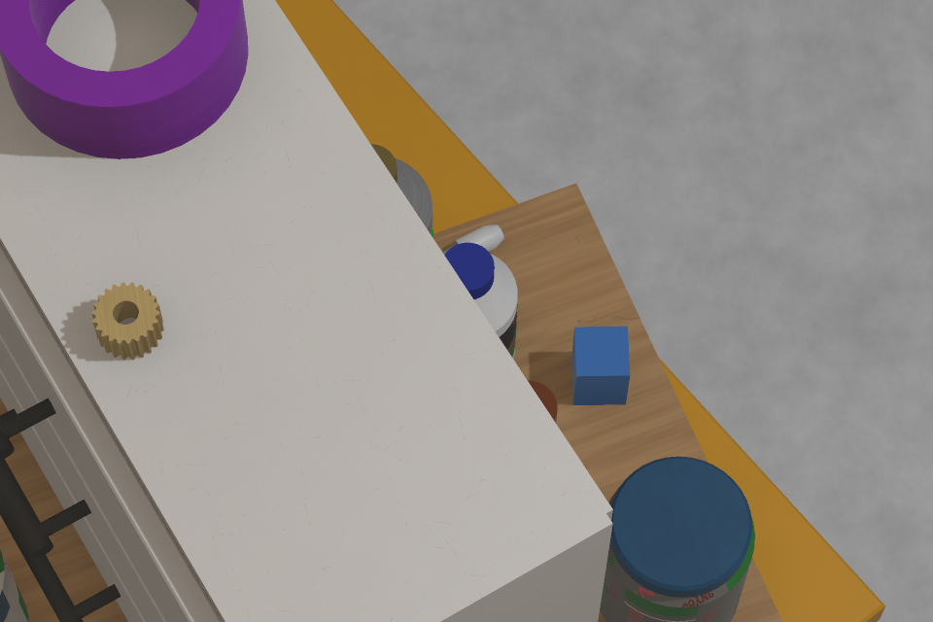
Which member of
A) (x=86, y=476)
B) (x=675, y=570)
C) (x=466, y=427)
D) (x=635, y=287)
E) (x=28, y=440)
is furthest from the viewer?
(x=635, y=287)

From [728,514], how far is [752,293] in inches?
45.83

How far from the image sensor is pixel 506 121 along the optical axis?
8.750 ft

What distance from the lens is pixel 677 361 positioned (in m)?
2.56

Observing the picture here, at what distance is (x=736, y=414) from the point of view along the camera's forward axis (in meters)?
2.53

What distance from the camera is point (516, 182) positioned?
2638mm

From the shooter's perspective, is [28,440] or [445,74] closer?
[28,440]

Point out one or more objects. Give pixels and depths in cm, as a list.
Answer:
- block (601, 365): 154.9 cm
- gear (124, 308): 115.7 cm

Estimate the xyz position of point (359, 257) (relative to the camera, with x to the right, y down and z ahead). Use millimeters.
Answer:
(-48, -24, 1180)

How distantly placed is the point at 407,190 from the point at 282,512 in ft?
1.32

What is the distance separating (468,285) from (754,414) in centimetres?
108.6

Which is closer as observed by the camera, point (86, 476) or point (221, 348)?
point (221, 348)

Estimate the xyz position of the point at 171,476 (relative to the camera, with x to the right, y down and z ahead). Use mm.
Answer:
(-126, 71, 1135)

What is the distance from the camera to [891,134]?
104.82 inches

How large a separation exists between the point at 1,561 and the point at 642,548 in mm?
347

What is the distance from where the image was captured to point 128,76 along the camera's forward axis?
45.78 inches

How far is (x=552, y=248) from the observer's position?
5.345ft

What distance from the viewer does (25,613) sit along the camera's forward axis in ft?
4.96
